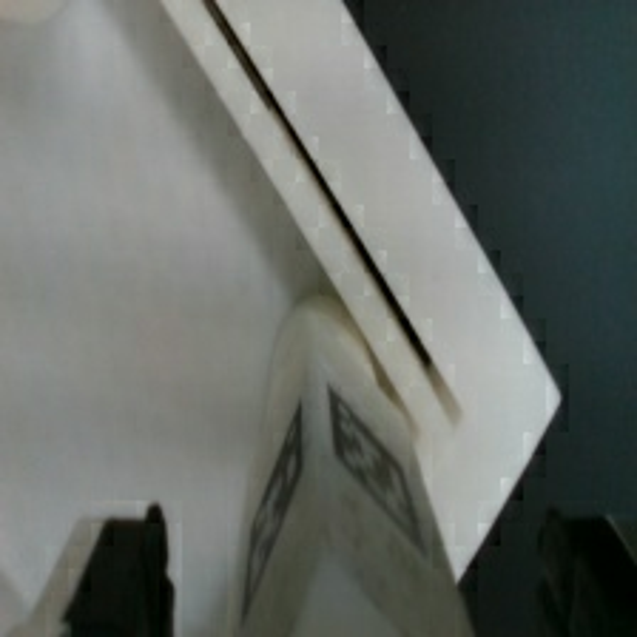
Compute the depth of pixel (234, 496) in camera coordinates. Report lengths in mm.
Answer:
Around 152 mm.
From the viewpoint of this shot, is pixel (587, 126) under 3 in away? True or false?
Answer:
False.
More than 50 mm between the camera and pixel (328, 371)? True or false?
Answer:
True.
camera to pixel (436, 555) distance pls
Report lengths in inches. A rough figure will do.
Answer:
Around 3 in.
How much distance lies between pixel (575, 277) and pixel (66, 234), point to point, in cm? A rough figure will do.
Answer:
Around 16 cm.
